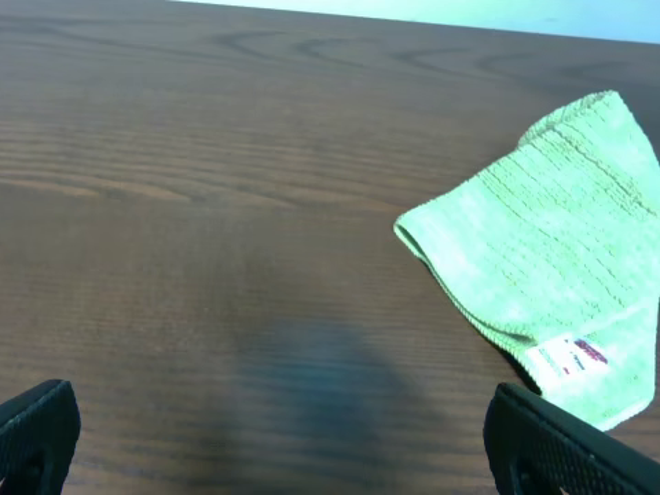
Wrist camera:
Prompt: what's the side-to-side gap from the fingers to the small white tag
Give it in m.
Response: 0.158 m to the right

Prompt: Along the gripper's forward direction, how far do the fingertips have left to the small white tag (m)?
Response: 0.120 m

